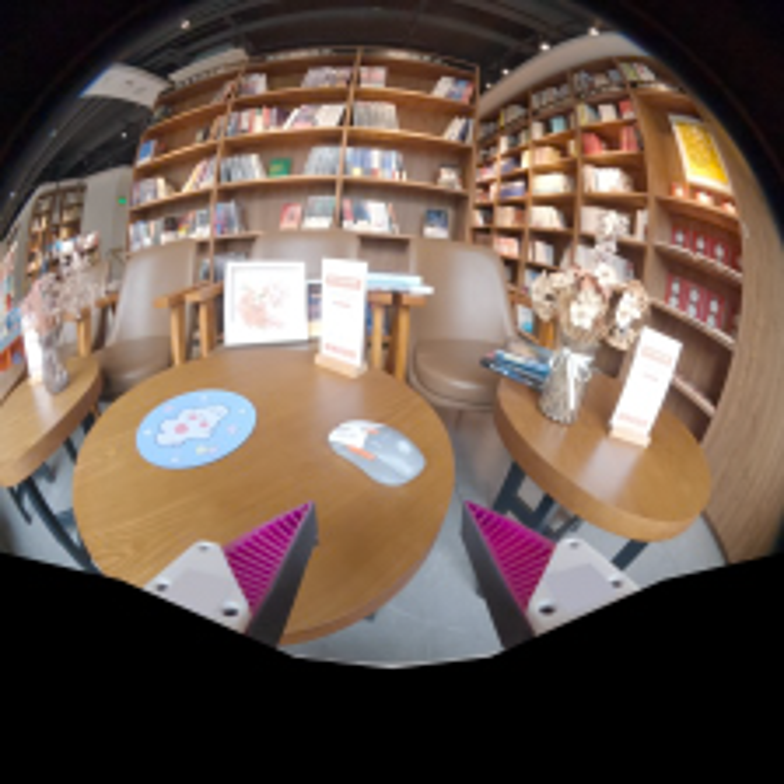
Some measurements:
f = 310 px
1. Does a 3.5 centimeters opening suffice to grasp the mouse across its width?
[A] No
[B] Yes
[A] No
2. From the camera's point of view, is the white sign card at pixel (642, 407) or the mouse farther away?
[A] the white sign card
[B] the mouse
[A] the white sign card
